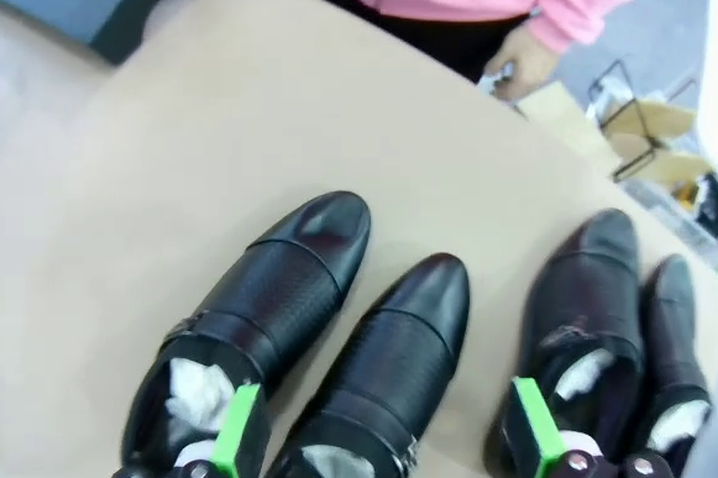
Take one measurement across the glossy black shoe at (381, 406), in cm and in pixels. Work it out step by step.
Physical size ≈ 7.4 cm
Edge pixels: (328, 373), (422, 432)
Apparent size = √((422 - 328)² + (432 - 373)²) = 111 px
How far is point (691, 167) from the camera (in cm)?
122.0
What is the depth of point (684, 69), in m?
1.708
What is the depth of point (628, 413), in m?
0.300
